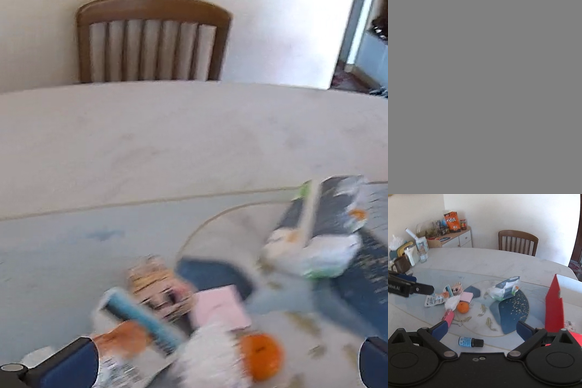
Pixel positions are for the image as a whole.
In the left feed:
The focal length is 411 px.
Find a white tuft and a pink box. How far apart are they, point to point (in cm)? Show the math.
White tuft: at (213, 360), depth ≈ 27.3 cm
Pink box: at (221, 308), depth ≈ 32.9 cm
Difference across the image ≈ 2.8 cm
Depth difference = 32.9 - 27.3 = 5.6 cm
Distance = sqrt(difference across the image^2 + depth difference^2) = sqrt(2.8^2 + 5.6^2) = 6.3 cm
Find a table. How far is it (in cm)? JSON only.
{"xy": [70, 153], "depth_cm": 46.5}
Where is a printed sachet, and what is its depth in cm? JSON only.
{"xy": [112, 380], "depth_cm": 27.2}
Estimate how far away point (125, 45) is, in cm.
111.5
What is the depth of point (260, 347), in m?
0.287
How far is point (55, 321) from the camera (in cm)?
30.4
